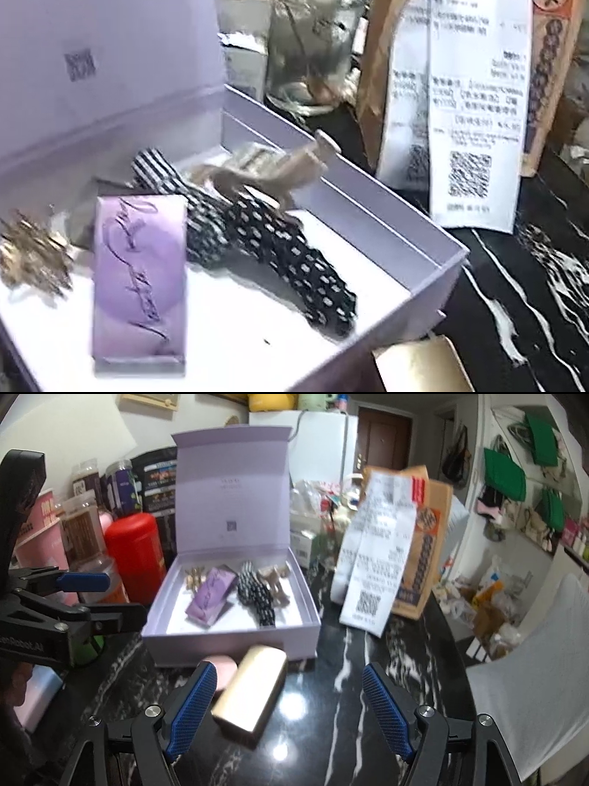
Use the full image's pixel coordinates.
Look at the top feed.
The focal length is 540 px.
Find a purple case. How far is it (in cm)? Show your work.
Pixel: (140, 282)
Endpoints: (93, 284), (186, 285)
Apparent size = sqrt((186 - 93)^2 + (285 - 284)^2) = 93 px
Physical size ≈ 5.0 cm
Distance from the camera = focal length * physical size / apparent size = 540 * 5.0 / 93 = 29.0 cm
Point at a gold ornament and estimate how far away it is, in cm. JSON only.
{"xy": [35, 255], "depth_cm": 30.4}
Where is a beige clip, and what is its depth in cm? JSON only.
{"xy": [264, 172], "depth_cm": 31.6}
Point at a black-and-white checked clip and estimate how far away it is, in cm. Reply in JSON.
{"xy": [280, 245], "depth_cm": 31.0}
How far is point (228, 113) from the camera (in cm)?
40.1
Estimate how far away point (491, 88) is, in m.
0.36
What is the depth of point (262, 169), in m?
0.32
